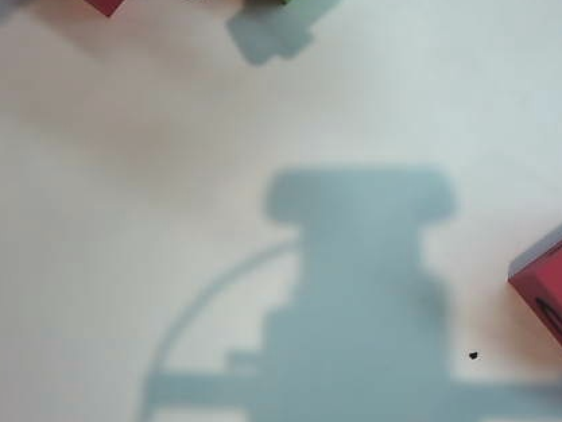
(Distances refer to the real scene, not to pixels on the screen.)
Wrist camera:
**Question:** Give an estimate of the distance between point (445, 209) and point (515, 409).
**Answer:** 3.8 inches

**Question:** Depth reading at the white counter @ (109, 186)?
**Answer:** 12.5 inches

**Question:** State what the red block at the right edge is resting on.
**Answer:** The red block is resting on a white surface.

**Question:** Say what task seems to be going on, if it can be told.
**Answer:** Possibly handling blocks, but it's unclear

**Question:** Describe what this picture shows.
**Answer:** A pale surface with a large bluish-grey shadow across it, a red block with a dark marking cut off at the right edge, a small black speck near it, and bits of other objects at the top edge.

